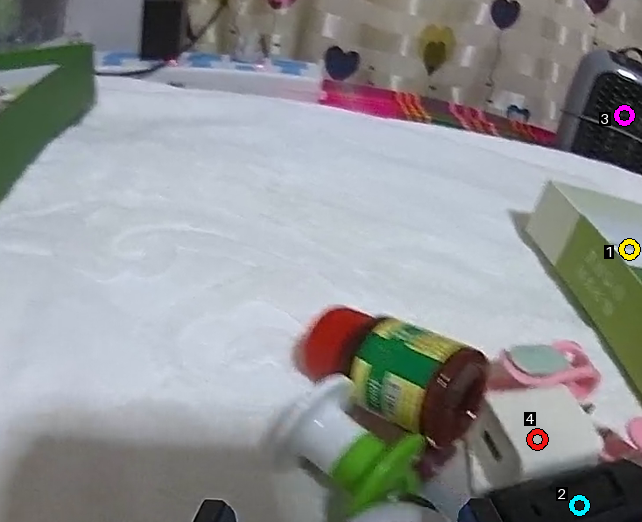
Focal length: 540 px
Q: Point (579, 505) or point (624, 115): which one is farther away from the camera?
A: point (624, 115)
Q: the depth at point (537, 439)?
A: approx. 15.4cm
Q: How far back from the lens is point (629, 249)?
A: approx. 32.3cm
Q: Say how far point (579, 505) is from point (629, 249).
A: approx. 24.5cm
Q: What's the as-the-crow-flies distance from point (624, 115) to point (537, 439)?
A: approx. 39.3cm
